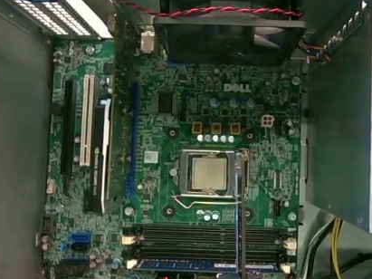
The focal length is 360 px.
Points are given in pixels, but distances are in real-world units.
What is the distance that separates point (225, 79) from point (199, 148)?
72mm

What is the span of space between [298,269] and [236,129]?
0.485ft

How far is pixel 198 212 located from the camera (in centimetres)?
34.5

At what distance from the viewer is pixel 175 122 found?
351mm

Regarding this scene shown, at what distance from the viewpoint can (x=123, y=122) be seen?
310 millimetres

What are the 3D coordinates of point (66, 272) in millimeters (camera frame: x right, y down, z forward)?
(-101, 112, 313)

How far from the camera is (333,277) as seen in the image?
31.0cm

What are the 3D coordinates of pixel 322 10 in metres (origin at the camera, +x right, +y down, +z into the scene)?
(0.090, -0.085, 0.229)

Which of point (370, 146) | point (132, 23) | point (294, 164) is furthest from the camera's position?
point (294, 164)

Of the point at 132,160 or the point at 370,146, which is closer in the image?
the point at 370,146

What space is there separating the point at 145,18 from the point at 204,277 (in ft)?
0.773

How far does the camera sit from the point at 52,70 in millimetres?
368

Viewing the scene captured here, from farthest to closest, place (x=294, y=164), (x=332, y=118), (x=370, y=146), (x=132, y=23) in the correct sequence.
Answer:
1. (x=294, y=164)
2. (x=132, y=23)
3. (x=332, y=118)
4. (x=370, y=146)

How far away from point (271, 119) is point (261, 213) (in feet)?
0.295

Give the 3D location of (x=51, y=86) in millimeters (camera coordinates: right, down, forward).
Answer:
(-132, -52, 366)

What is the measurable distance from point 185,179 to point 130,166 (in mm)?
52

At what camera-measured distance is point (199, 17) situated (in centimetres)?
21.0

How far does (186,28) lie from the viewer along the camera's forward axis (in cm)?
22.2

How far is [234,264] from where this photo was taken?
32.6 cm

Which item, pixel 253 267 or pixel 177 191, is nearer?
pixel 253 267

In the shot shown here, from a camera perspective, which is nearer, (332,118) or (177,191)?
(332,118)

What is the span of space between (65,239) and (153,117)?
143 mm

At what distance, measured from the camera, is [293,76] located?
34.5 cm
